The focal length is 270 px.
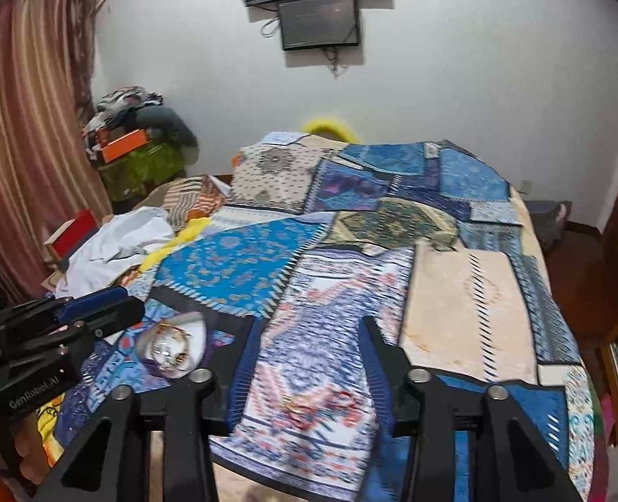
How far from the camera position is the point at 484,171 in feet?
2.056

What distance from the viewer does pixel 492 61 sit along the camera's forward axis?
897 millimetres

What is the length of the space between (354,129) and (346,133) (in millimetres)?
51

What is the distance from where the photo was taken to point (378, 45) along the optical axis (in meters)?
1.049

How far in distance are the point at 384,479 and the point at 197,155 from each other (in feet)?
6.392

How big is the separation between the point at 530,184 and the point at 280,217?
5.240 ft

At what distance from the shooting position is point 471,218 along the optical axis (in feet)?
1.703

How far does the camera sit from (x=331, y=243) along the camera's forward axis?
0.443 metres

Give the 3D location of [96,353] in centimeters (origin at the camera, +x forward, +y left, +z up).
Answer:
(32.8, 35.4, -17.0)

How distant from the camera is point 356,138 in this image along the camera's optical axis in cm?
141.3

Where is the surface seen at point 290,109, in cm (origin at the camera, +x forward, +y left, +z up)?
(139.0, 10.4, 79.5)

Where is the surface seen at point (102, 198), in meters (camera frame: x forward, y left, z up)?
(1.432, 1.392, 0.367)

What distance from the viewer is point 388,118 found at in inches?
51.06

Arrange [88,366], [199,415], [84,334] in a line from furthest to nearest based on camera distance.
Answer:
1. [88,366]
2. [84,334]
3. [199,415]

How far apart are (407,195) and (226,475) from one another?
2.119ft

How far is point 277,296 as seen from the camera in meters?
0.354

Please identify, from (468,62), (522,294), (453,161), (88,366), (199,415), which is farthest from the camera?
(468,62)

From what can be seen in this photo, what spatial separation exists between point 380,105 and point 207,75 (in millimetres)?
1030

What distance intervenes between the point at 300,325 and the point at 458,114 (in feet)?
4.719

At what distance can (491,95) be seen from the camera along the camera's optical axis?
1.021m

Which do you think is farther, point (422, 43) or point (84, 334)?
point (422, 43)

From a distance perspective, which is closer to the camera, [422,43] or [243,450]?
[243,450]

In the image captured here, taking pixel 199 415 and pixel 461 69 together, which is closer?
pixel 199 415
